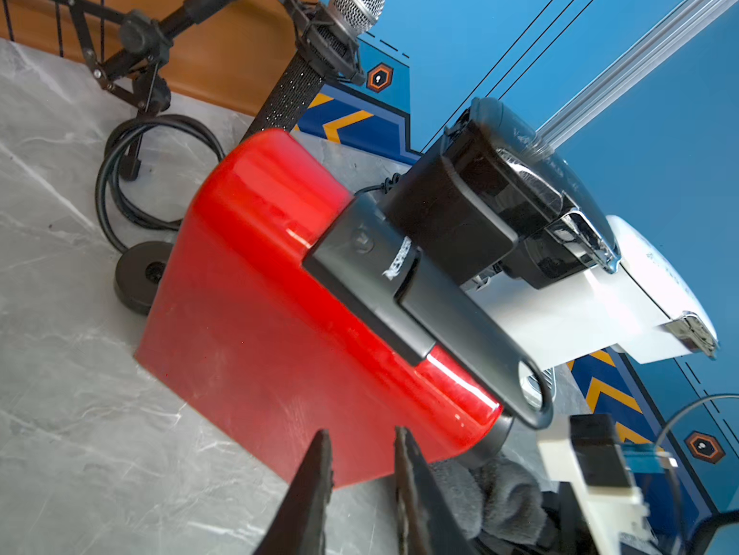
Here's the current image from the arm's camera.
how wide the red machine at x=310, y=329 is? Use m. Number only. 0.174
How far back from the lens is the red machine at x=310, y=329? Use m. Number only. 0.159
